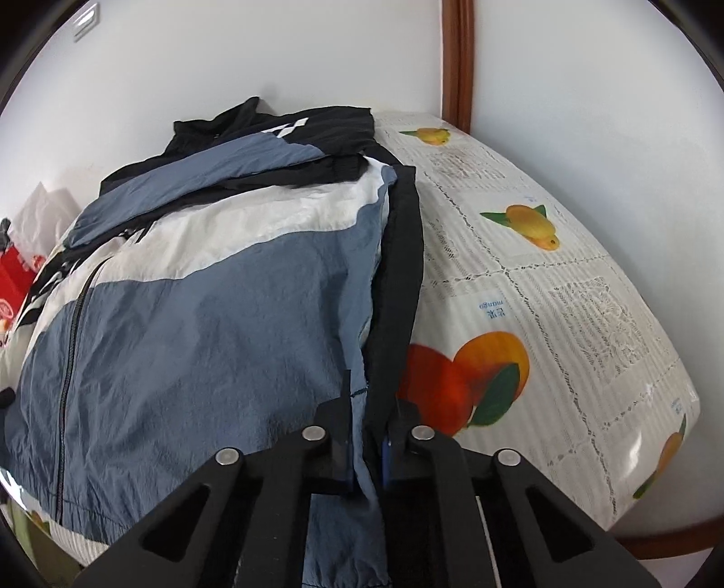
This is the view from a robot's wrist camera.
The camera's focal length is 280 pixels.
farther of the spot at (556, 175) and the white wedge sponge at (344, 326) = no white wedge sponge in view
the jacket at (204, 317) z distance from camera = 14 cm
